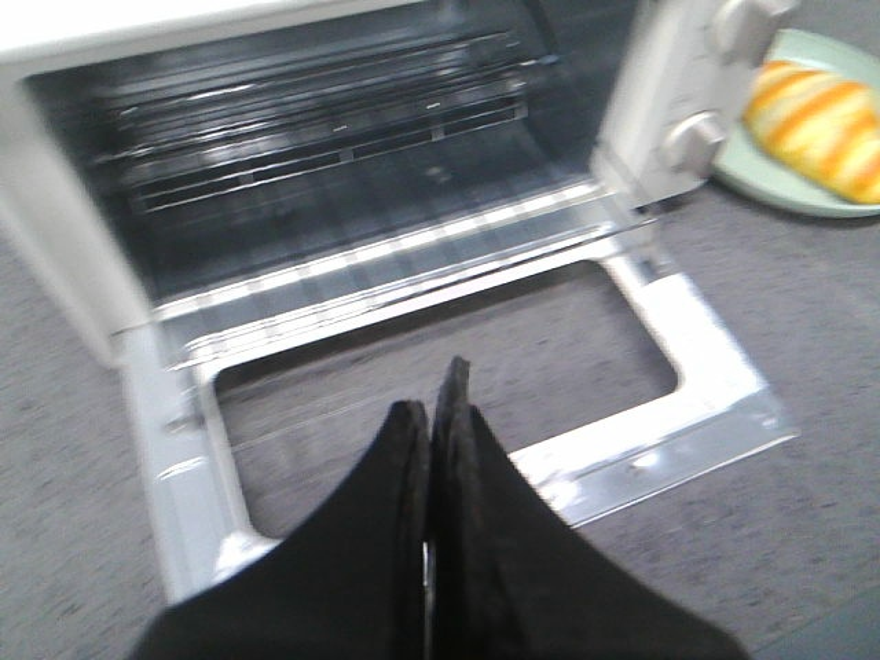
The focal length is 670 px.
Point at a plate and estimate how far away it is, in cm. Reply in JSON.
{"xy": [744, 165], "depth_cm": 47.3}
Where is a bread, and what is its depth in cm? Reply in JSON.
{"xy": [811, 117], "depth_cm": 44.8}
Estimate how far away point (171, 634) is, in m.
0.051
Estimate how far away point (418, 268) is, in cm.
35.7
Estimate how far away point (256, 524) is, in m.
0.316
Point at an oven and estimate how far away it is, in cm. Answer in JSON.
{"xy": [279, 205], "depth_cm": 38.2}
